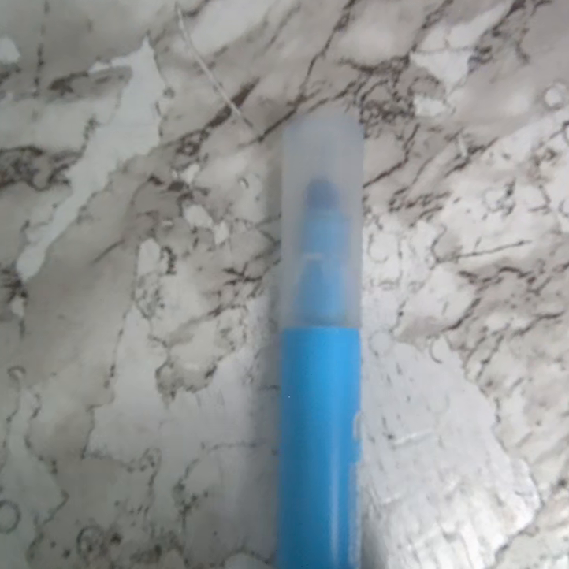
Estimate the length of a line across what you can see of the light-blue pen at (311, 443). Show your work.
True span: about 1.4 cm
Edge pixels: (281, 443), (358, 444)
Apparent span = sqrt((358 - 281)^2 + (444 - 443)^2) = 77 px
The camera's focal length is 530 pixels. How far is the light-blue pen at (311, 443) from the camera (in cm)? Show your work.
Distance = focal length * true span / apparent span = 530 * 1.4 / 77 = 9.6 cm
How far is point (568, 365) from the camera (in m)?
0.11
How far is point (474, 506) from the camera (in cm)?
10.5
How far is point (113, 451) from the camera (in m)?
0.10
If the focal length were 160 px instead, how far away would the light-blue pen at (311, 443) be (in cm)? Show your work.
Distance = focal length * true span / apparent span = 160 * 1.4 / 77 = 2.9 cm
